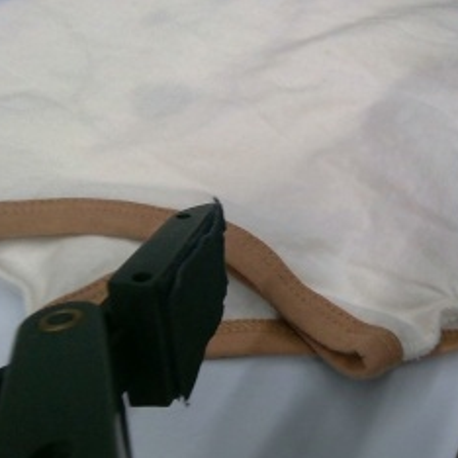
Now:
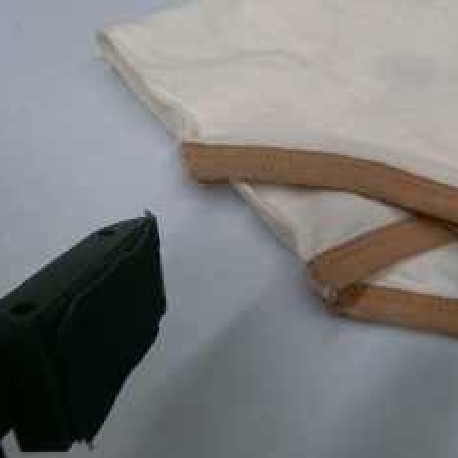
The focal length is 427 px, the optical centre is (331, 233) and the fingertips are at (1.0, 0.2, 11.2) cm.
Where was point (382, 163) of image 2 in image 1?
[126, 201]
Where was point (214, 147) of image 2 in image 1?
out of view
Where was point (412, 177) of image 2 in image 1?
[156, 210]
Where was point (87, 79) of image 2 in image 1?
out of view
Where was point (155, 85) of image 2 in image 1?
out of view
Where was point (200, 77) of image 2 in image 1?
out of view
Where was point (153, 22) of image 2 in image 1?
out of view
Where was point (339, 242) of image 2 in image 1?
[70, 291]
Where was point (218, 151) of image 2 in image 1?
out of view
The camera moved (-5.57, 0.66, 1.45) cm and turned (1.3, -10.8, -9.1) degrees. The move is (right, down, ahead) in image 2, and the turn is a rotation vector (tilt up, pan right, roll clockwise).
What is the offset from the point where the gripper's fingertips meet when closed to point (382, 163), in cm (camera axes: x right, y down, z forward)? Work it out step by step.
In image 1: (126, 201)
Lens distortion: small
Corrected for the turn = (126, 201) rotated by (-1.3, 10.8, 9.1) degrees = (224, 189)
Parallax in x = 224 − 382 = -158 px
Pixels from centre = 224 − 331 = -107 px
Depth = (focal length × move right − pixels from centre × move ahead) ÷ parallax = (427 × (-5.57) − (-107) × 1.45) ÷ (-158) = (-2378.39 − (-155.15)) ÷ (-158) = -2223.24 ÷ (-158) = 14.1 cm
Right of the camera = (x − centre x) × depth ÷ focal length = (382 − 331) × 14.1 ÷ 427 = 1.7 cm
Down from the camera = (y − centre y) × depth ÷ focal length = (163 − 233) × 14.1 ÷ 427 = -2.3 cm
From the fingertips = (right, down, depth) − fingertips = (1.7, -2.3, 14.1) − (1.0, 0.2, 11.2) = (0.7, -2.5, 2.9) cm
Would closing now pinch that exact spot? no
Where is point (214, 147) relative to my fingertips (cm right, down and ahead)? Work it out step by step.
In image 1: out of view, so can't triangulate
Depth ≈ 12.9 cm
Right of the camera = (x − centre x) × depth ÷ focal length = (214 − 331) × 12.9 ÷ 427 = -3.5 cm
Down from the camera = (y − centre y) × depth ÷ focal length = (147 − 233) × 12.9 ÷ 427 = -2.6 cm
From the fingertips = (right, down, depth) − fingertips = (-3.5, -2.6, 12.9) − (1.0, 0.2, 11.2) = (-4.5, -2.8, 1.7) cm
Would closing now pinch that exact spot? no
